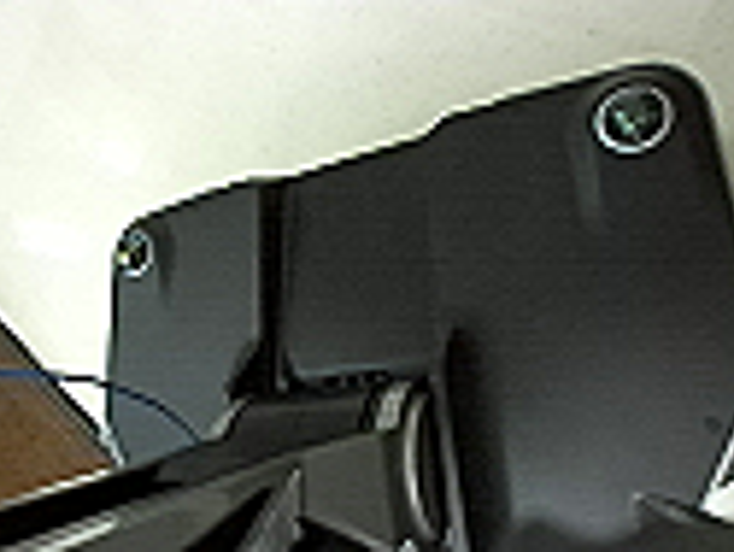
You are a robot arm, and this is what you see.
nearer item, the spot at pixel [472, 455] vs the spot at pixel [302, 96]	The spot at pixel [472, 455].
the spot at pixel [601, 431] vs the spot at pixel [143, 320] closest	The spot at pixel [601, 431].
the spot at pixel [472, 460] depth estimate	40.1 cm.
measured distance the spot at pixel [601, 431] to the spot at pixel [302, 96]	66.6 cm.
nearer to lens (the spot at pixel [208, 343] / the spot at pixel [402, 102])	The spot at pixel [208, 343].
